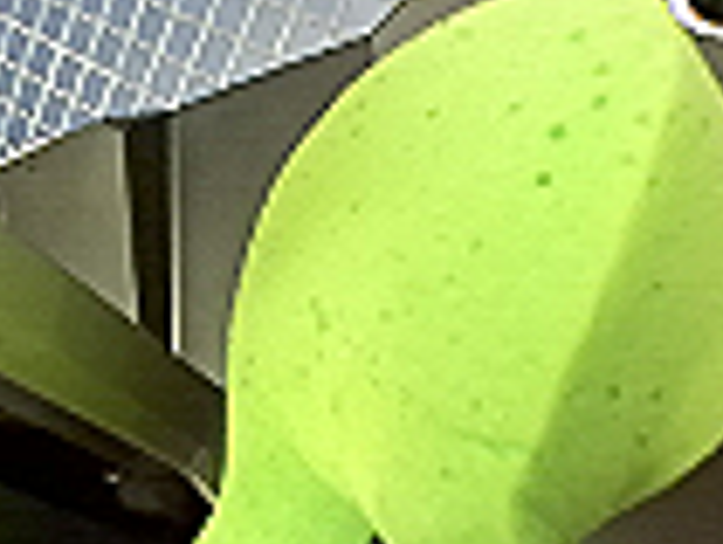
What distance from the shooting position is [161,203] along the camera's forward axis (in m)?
0.452

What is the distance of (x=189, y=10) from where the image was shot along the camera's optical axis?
0.722 metres

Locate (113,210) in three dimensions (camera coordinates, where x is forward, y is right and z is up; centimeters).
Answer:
(42.9, -18.1, 4.5)

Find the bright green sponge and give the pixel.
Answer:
(526, 306)

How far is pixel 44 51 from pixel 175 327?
604mm

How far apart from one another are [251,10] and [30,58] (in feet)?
1.211

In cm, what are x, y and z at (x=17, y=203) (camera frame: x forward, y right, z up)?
(46.7, -27.6, 5.5)

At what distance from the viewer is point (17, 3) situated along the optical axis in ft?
2.748

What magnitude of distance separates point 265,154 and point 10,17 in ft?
2.166

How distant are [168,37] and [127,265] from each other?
1.428ft

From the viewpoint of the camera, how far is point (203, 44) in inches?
28.25

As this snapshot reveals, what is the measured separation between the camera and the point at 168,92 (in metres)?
0.742

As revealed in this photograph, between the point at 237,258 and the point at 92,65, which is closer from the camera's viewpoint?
the point at 237,258

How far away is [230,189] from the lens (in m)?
0.440

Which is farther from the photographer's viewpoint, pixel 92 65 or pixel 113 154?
pixel 92 65

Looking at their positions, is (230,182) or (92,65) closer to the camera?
(230,182)

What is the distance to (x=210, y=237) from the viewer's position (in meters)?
0.440

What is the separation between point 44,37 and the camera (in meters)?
0.819
